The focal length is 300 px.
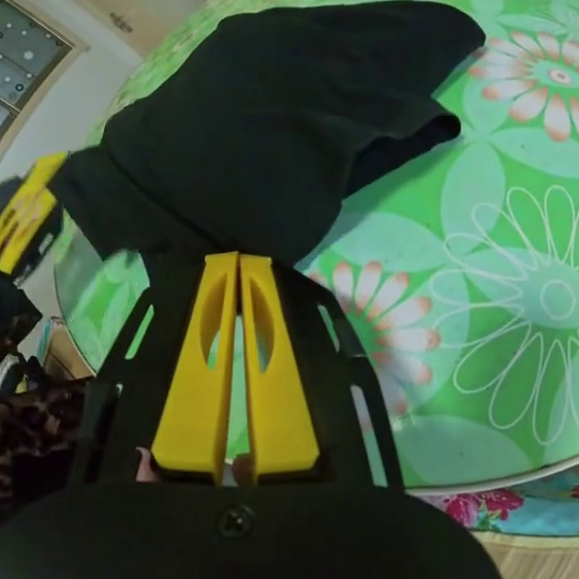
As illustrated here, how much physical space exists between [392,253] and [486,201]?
57mm

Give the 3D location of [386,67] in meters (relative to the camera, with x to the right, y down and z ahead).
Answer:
(0.071, -0.149, 0.167)

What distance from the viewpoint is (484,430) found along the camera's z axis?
4.07 inches

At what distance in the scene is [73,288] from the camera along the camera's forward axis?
0.31 m

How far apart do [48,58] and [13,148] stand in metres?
0.77

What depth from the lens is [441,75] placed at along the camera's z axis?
161 millimetres

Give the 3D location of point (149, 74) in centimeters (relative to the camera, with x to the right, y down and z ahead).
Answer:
(-29.8, -49.8, 53.0)

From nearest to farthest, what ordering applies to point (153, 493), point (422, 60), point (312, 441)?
point (153, 493) → point (312, 441) → point (422, 60)

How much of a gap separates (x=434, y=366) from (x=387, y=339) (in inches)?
1.00

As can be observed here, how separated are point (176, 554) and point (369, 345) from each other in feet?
0.39

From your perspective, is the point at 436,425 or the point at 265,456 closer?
the point at 265,456

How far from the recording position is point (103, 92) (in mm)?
1676

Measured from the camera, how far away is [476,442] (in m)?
0.10

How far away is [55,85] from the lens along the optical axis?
1405mm

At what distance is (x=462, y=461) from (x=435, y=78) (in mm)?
219

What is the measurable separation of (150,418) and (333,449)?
4.4 cm

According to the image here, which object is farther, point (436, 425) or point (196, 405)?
point (436, 425)

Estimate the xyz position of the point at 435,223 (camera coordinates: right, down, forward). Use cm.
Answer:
(7.6, -3.3, 14.4)

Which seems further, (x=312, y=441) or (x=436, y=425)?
(x=436, y=425)

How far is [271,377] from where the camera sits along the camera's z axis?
0.249 ft

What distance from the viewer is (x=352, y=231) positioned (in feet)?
0.55

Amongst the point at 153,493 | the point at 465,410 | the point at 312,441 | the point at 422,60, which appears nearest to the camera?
the point at 153,493

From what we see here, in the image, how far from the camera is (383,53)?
6.52 inches
